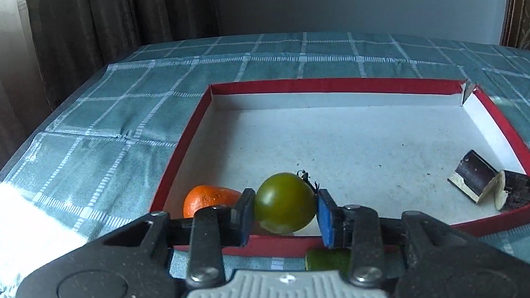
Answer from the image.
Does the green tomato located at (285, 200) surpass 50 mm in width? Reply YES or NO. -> NO
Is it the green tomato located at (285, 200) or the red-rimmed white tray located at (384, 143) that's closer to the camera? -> the green tomato
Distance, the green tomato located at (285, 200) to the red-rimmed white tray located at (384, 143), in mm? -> 172 mm
